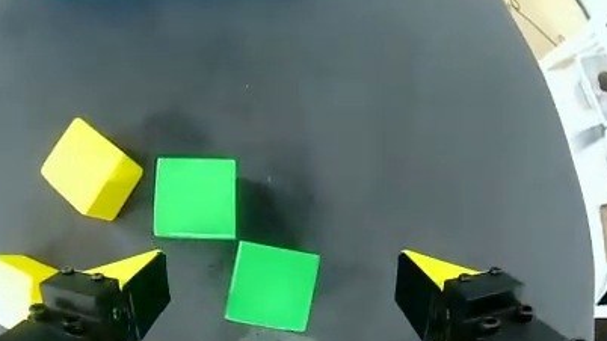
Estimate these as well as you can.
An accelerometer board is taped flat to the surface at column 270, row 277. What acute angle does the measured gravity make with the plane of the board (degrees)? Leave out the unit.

89

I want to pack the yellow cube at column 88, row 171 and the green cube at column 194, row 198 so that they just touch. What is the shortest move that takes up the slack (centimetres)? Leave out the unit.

1.3

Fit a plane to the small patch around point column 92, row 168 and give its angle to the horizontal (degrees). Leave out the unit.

4

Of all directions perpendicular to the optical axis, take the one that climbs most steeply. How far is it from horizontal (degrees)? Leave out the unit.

17

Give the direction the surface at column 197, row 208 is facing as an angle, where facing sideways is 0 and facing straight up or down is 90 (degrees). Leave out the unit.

89

